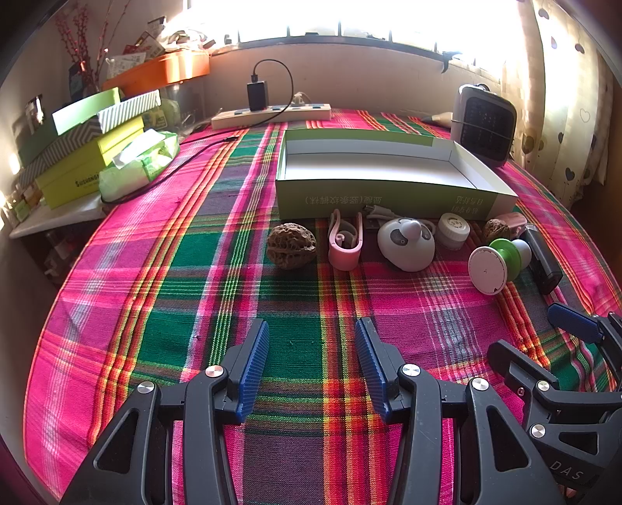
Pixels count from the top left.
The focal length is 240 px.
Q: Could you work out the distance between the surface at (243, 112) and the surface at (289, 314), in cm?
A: Around 47.1 cm, point to point.
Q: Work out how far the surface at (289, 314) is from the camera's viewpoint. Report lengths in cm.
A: About 13.5 cm.
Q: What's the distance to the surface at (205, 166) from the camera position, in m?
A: About 0.281 m.
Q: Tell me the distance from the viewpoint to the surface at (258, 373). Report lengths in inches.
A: Its depth is about 3.7 in.
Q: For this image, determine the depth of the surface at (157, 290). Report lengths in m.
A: Approximately 0.147 m.
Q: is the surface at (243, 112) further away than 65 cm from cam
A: no
